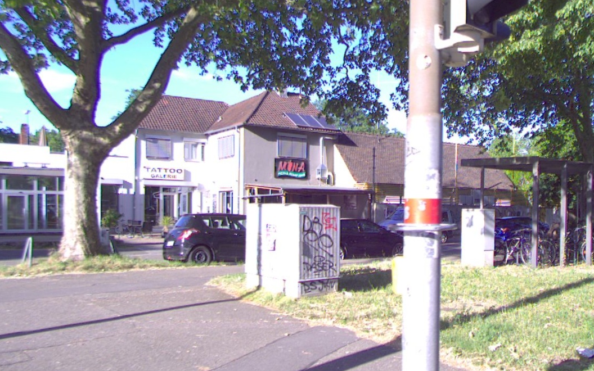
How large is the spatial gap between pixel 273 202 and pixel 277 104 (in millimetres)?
30006

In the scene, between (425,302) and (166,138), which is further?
(166,138)

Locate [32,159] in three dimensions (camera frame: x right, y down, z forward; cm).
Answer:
(-1484, -136, 3405)

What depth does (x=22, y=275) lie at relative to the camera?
1261 cm

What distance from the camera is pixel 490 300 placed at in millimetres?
8335

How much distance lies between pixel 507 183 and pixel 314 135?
16592mm

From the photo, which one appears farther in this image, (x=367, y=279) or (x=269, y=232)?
(x=367, y=279)

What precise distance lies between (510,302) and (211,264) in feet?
27.7

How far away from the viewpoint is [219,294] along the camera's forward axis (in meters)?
9.01

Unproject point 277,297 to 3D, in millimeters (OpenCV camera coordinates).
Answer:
(-273, 1588, 8249)

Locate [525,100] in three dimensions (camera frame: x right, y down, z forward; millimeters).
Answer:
(10583, -3799, 25061)

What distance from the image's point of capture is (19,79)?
1304 centimetres

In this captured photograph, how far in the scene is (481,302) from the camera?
26.9 ft

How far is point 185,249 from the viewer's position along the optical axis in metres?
14.5

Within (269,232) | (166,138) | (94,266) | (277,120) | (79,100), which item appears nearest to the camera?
(269,232)

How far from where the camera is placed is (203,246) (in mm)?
14799

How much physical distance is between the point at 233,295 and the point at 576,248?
10238mm

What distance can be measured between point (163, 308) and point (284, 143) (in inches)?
1109

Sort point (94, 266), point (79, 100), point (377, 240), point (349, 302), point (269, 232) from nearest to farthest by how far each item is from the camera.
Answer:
point (349, 302), point (269, 232), point (94, 266), point (79, 100), point (377, 240)

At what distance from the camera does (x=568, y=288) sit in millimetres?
9194

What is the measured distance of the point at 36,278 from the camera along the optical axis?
12.0 m

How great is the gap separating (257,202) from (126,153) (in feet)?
102

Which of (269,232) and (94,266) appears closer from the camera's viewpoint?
(269,232)
